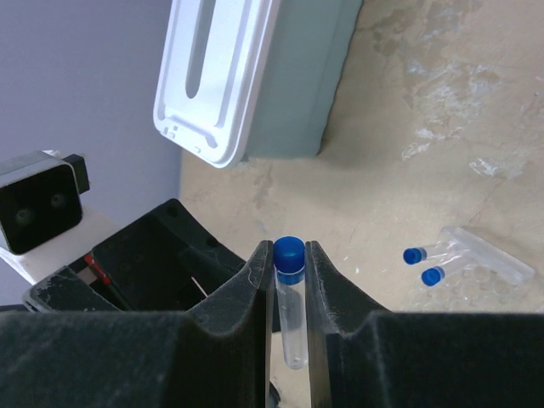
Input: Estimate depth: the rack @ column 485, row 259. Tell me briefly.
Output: The rack @ column 485, row 259 sits 32.3 centimetres from the camera.
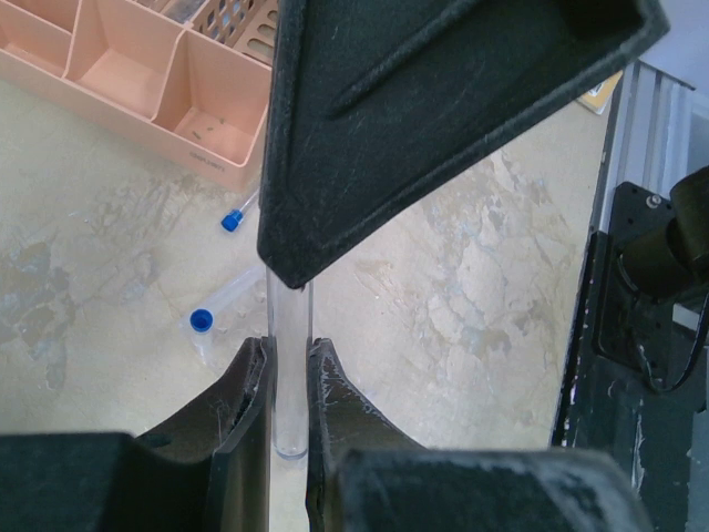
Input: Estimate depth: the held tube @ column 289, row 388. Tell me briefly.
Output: The held tube @ column 289, row 388 sits 12.8 centimetres from the camera.
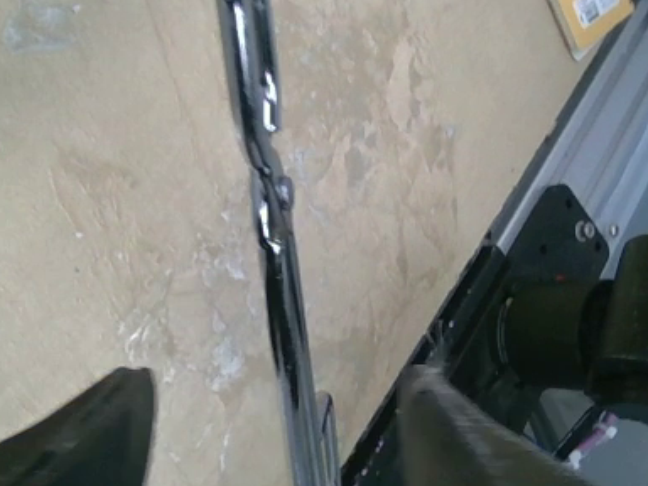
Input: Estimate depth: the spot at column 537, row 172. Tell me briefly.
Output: The spot at column 537, row 172 sits 47.3 centimetres from the camera.
